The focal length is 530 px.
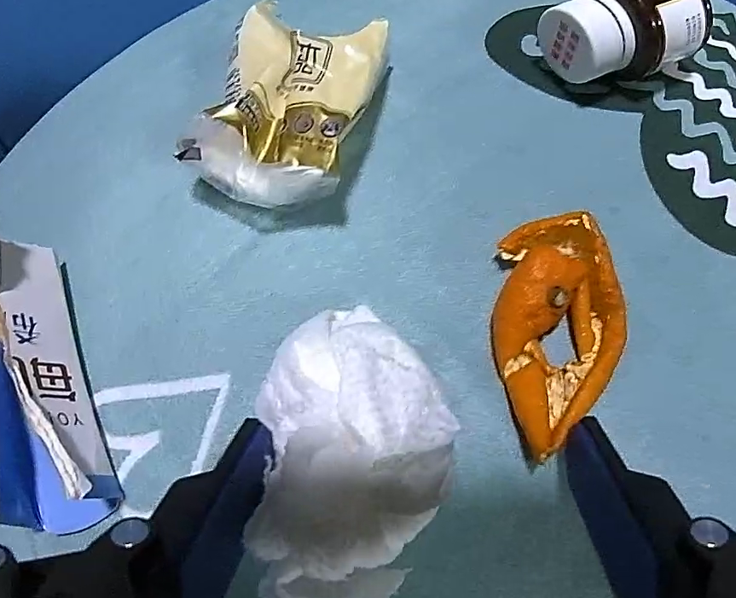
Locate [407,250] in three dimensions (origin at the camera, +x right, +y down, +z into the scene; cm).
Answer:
(1.1, -1.4, 15.3)

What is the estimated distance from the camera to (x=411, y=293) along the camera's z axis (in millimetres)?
147

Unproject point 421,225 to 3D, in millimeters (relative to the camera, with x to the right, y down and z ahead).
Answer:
(16, -22, 156)

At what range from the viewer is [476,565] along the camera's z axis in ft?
0.380

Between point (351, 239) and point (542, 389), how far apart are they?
7.0 cm

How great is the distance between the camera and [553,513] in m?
0.120

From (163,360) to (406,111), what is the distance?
0.375 feet

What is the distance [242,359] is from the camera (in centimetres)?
14.2

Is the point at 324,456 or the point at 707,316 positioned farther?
the point at 707,316

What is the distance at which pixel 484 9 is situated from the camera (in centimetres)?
20.2

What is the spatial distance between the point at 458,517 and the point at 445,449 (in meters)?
0.018

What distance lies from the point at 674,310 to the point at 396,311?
8.4cm

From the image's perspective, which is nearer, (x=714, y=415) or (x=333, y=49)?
(x=714, y=415)

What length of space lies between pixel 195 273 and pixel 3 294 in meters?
0.060

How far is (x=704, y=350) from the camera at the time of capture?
0.440 feet

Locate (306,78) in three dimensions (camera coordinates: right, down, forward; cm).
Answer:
(-1.9, -6.4, 14.2)

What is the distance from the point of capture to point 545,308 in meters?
0.127

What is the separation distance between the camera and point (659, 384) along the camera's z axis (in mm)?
131

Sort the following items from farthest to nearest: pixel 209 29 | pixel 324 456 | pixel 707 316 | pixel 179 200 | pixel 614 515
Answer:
1. pixel 209 29
2. pixel 179 200
3. pixel 707 316
4. pixel 324 456
5. pixel 614 515

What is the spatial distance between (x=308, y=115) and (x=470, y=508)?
0.112 m

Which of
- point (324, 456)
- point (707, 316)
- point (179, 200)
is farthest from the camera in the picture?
point (179, 200)

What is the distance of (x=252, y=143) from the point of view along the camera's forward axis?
0.141 metres

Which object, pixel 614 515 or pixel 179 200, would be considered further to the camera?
pixel 179 200
